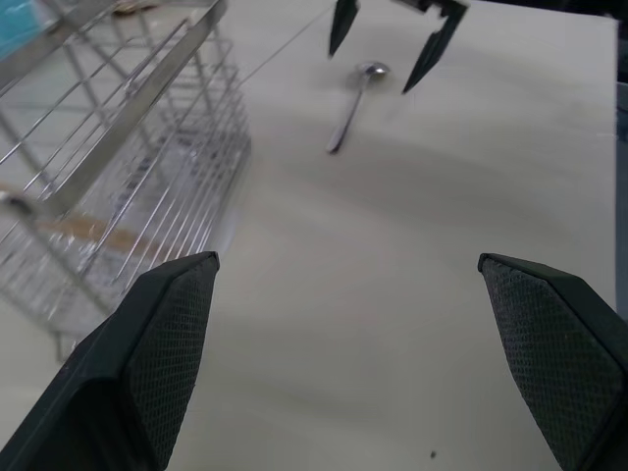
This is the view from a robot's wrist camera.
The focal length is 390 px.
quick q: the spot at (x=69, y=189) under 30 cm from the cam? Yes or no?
yes
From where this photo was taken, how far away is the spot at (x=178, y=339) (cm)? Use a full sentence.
Relative to the camera, the spot at (x=178, y=339) sits at a depth of 7.4 cm.
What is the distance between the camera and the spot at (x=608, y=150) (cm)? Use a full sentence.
From where the picture was taken, the spot at (x=608, y=150) is about 34.9 cm away.
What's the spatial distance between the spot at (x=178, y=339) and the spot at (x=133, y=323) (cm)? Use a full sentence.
The actual distance between the spot at (x=178, y=339) and the spot at (x=133, y=323) is close to 1.2 cm.
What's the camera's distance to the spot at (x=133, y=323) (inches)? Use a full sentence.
The distance from the camera to the spot at (x=133, y=323) is 2.5 in.
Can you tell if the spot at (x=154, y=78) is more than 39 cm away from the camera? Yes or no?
no
